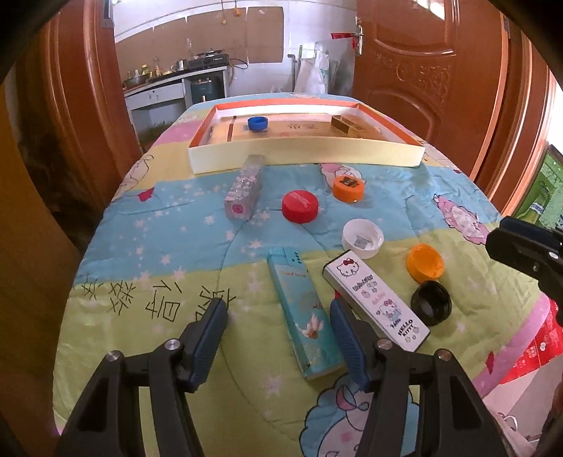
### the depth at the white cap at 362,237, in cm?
15.0

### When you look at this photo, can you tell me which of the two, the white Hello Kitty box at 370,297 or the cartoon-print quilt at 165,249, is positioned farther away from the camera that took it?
cartoon-print quilt

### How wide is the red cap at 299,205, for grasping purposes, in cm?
2.9

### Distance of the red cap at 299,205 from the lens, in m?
0.168

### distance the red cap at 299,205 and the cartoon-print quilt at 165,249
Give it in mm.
112

